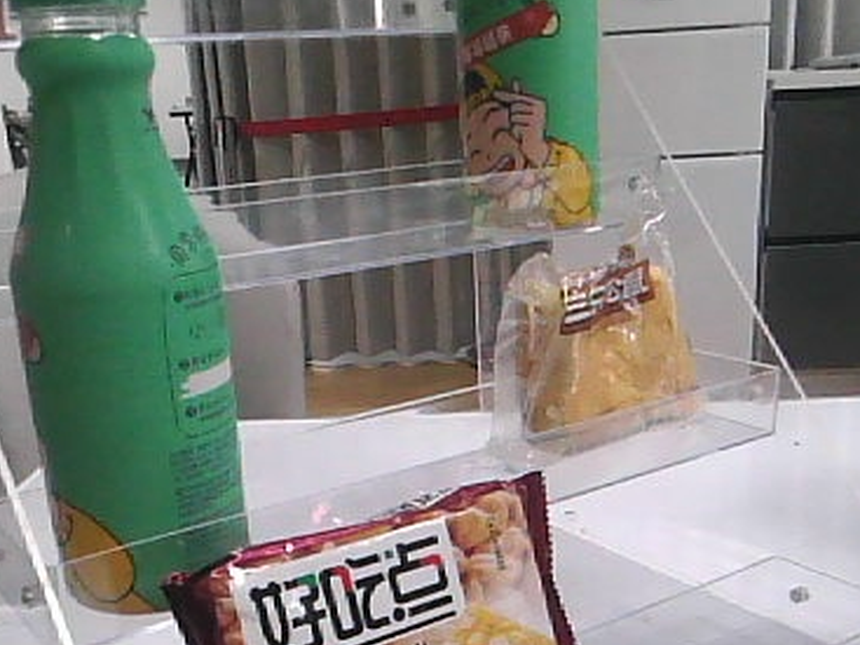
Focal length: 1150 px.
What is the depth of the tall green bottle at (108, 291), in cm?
35.3
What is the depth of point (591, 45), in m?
0.52
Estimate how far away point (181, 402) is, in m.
0.37
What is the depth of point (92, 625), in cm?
37.8
